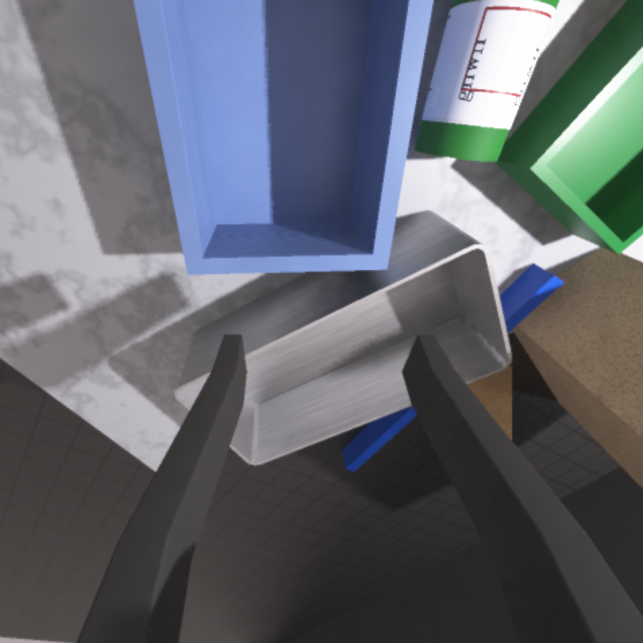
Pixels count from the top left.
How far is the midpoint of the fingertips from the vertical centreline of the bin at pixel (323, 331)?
Around 7 centimetres.
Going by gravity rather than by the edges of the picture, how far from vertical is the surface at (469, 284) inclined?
Around 0°.
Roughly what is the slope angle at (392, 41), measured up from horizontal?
Around 90°.
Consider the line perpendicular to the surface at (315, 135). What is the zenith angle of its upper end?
Around 0°.
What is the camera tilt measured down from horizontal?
Around 56°.
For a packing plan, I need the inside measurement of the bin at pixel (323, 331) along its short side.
Around 10 centimetres.
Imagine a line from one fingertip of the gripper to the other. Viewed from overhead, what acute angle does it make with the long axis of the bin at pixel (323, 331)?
Around 30°.
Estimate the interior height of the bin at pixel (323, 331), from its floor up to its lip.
Around 6 centimetres.
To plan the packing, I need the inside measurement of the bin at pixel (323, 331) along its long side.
Around 20 centimetres.
